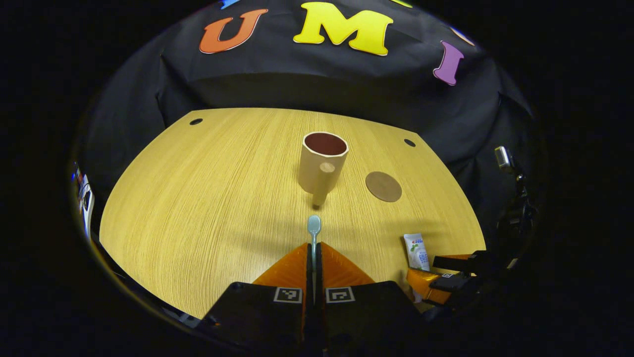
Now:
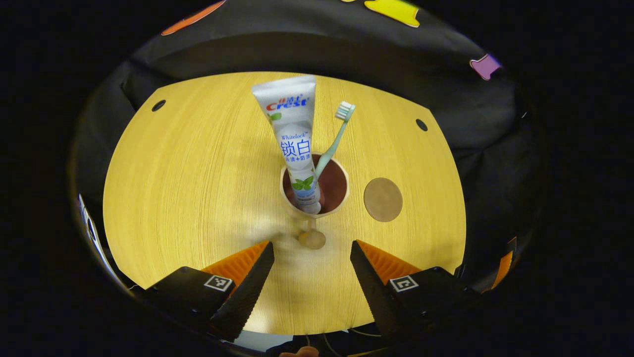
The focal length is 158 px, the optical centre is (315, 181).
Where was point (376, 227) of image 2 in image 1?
[382, 205]
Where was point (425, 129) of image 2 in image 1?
[413, 145]
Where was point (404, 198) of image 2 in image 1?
[403, 187]
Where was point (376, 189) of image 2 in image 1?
[376, 178]
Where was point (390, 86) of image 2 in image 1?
[378, 117]
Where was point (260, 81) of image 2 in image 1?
[280, 114]
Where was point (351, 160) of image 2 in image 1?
[351, 160]
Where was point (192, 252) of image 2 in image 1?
[204, 217]
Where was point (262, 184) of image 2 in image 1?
[284, 170]
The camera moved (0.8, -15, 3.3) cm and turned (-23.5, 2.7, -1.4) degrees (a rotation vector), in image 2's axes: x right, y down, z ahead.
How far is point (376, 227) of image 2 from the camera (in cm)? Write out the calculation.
Match in image 1: (382, 205)
Lens distortion: too large to triangulate
Depth ≈ 24.6 cm
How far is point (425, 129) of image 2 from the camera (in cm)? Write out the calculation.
Match in image 1: (413, 145)
Lens distortion: too large to triangulate
Depth ≈ 37.5 cm
